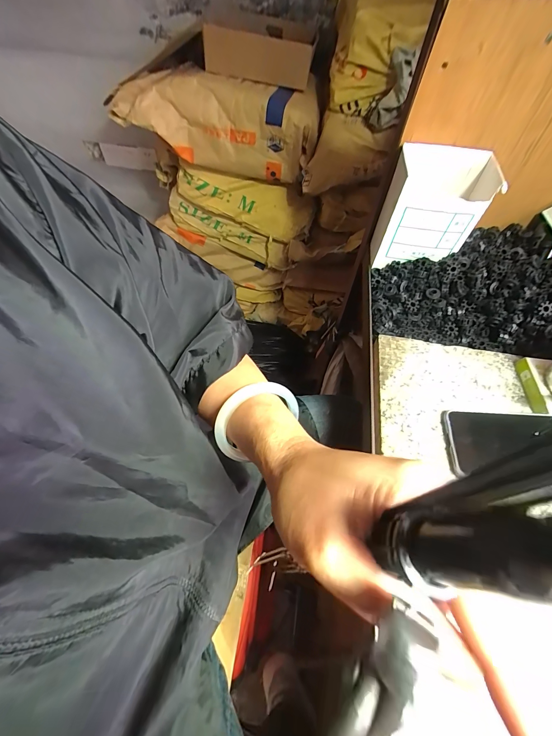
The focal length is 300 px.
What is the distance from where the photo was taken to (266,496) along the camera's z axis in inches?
15.65

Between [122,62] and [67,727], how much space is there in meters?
1.693

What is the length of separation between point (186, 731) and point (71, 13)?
185.3 cm

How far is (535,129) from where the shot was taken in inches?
14.46

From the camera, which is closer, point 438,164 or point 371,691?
point 371,691

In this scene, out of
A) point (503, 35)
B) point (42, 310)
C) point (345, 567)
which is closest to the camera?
point (345, 567)

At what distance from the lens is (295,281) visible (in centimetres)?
118.9

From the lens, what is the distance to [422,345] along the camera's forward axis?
391 mm

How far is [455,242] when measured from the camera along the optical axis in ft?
1.389

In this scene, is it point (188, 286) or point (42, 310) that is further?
point (188, 286)

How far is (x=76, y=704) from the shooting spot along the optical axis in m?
0.175

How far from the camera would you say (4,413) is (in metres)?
0.128

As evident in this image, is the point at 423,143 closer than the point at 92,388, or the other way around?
the point at 92,388

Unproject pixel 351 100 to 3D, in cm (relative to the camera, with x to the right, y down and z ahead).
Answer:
(19.1, -67.4, 74.2)

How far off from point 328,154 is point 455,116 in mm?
513

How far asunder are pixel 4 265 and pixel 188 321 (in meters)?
0.133

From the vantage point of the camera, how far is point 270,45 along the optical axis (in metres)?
0.722

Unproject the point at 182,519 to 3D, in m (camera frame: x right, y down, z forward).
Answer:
(-0.069, 0.113, 0.221)

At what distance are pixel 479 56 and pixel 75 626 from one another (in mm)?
597

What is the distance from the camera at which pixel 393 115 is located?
681mm

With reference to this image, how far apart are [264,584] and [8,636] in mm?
957

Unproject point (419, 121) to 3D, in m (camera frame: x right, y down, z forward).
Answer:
(0.184, -0.317, 0.378)

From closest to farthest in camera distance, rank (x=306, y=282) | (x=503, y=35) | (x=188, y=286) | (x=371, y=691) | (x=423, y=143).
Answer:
(x=371, y=691) → (x=188, y=286) → (x=503, y=35) → (x=423, y=143) → (x=306, y=282)
